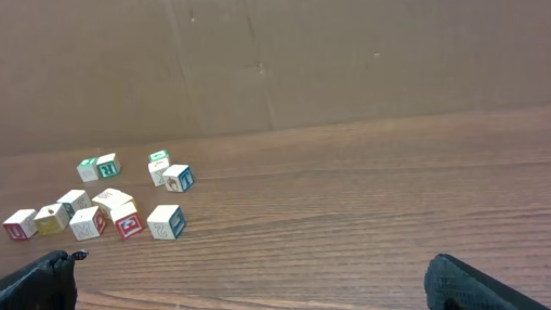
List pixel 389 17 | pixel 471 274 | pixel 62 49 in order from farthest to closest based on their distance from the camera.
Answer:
pixel 62 49
pixel 389 17
pixel 471 274

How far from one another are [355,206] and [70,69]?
631 millimetres

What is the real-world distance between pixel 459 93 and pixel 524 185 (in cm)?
22.0

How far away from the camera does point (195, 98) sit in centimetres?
66.1

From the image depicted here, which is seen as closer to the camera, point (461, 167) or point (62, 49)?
point (461, 167)

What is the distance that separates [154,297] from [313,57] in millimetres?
423

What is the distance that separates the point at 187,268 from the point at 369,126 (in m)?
0.372

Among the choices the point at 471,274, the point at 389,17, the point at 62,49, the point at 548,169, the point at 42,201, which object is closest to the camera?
the point at 471,274

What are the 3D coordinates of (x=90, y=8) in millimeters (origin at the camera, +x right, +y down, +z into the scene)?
(-341, -270, 618)

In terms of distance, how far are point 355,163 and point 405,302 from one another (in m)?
0.231

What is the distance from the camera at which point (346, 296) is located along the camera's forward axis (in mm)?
308

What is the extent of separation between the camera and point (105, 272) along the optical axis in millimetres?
390

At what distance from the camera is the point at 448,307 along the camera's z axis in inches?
3.46

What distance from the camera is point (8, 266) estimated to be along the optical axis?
432mm

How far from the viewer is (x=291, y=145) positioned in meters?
0.582

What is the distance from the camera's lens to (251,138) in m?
0.641

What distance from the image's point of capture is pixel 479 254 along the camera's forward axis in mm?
322

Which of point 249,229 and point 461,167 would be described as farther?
point 461,167

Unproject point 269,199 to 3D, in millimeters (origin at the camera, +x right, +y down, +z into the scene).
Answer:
(-9, 58, 457)

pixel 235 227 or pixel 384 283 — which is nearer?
pixel 384 283

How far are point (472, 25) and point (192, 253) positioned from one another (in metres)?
0.499

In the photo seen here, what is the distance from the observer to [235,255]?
378 millimetres

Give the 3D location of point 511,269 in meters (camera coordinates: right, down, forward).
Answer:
(0.195, 0.095, 0.302)
